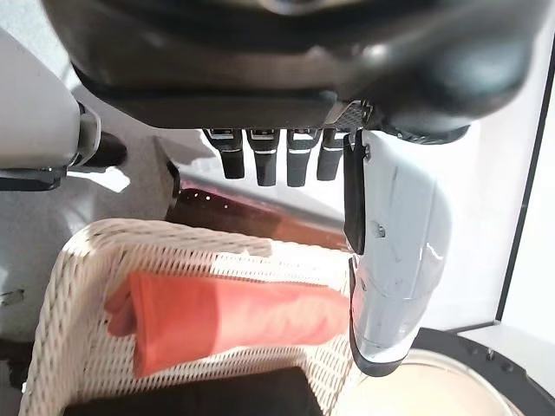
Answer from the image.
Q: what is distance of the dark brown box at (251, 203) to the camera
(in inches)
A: 11.5 in
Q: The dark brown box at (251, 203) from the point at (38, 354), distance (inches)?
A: 7.6 in
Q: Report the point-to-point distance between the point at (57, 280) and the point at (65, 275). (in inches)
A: 0.2 in
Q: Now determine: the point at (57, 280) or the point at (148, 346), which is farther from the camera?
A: the point at (148, 346)
